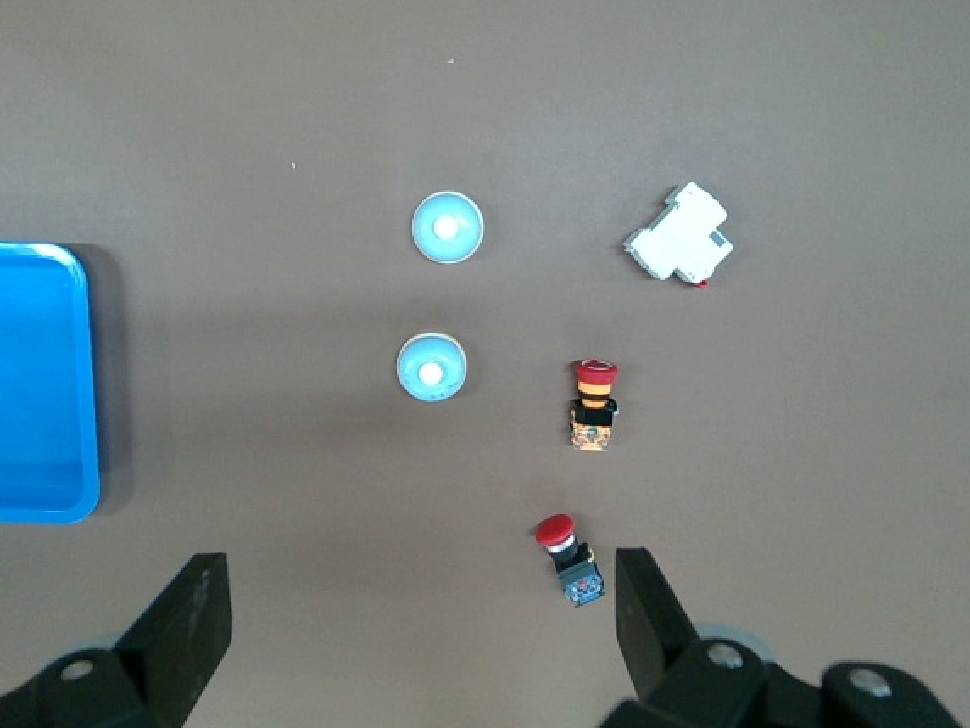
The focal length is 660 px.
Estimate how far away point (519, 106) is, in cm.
57.7
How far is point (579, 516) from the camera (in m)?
0.625
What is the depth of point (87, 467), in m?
0.603
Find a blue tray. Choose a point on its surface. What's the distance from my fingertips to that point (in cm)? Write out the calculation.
Where the fingertips would meet: at (421, 562), depth ≈ 16.4 cm
Blue tray: at (7, 401), depth ≈ 63.0 cm
Ahead = object depth - fingertip depth = 63.0 - 16.4 = 46.6 cm
Right of the fingertips ≈ -43.3 cm
Down from the fingertips ≈ 1.6 cm
Straight-line distance = √(ahead² + right² + down²) = √(46.6² + (-43.3)² + 1.6²) = 63.6 cm
